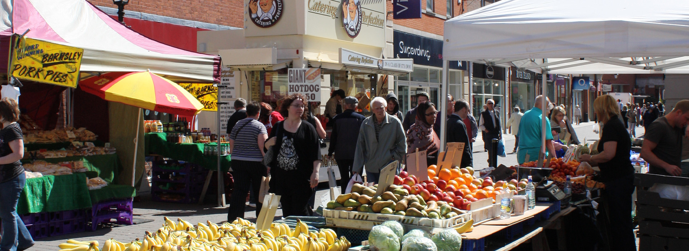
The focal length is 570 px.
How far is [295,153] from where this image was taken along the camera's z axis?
566 centimetres

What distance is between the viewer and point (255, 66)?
11906 millimetres

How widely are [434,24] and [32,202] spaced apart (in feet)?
58.3

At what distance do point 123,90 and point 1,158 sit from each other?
186 centimetres

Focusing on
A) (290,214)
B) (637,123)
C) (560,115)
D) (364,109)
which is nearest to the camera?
(290,214)

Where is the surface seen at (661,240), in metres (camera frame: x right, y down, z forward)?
(2.66, 0.97, 4.80)

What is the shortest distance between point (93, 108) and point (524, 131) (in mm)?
6848

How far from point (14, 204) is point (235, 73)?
24.4ft

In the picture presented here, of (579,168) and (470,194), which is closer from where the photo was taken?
(470,194)

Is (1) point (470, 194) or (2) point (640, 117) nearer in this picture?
(1) point (470, 194)

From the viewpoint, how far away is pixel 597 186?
5.96 meters

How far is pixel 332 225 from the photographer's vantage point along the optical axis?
13.2 ft

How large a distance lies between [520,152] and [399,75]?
7407mm

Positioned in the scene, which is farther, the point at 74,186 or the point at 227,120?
the point at 227,120

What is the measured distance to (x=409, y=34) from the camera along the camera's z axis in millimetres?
18906

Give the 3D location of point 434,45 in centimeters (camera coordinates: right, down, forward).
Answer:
(330, -295, 2109)

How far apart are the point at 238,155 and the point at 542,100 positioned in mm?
4104

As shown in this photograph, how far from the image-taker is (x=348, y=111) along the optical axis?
786 centimetres

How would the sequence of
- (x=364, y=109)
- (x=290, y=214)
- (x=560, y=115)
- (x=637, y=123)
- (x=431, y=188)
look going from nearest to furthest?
1. (x=431, y=188)
2. (x=290, y=214)
3. (x=560, y=115)
4. (x=364, y=109)
5. (x=637, y=123)

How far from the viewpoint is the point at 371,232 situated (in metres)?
3.47

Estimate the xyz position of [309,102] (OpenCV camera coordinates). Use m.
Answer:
(-0.66, -0.44, 10.93)

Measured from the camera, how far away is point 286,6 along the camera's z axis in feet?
40.5

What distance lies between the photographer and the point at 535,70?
795cm
